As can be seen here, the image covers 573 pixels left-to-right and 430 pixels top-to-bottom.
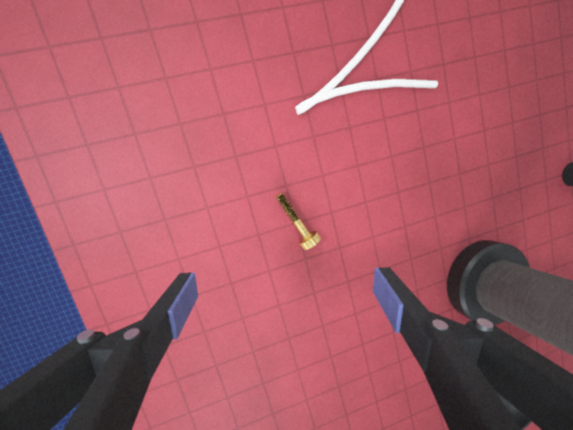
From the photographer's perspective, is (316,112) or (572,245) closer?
(316,112)

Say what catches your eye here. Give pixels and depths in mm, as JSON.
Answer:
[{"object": "bolt", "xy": [307, 236], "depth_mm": 235}]

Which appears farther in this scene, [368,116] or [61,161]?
[368,116]

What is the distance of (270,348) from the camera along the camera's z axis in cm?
25.6

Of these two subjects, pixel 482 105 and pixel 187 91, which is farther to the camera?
pixel 482 105

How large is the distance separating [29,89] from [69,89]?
26 millimetres

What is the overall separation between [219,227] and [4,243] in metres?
0.96

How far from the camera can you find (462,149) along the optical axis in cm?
27.0

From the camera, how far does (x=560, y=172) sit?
0.30 meters

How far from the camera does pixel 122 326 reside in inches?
8.91

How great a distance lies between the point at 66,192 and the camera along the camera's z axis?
20.6 centimetres

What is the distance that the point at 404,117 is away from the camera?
0.25 meters

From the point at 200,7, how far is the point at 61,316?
40.34 inches

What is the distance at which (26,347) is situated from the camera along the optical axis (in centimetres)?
82.9

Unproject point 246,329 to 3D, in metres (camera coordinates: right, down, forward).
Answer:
(-0.037, 0.107, 0.248)

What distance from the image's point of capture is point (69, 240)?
0.691 ft

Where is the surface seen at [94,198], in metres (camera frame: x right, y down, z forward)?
(-0.153, -0.013, 0.211)

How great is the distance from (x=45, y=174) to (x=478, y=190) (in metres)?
0.40
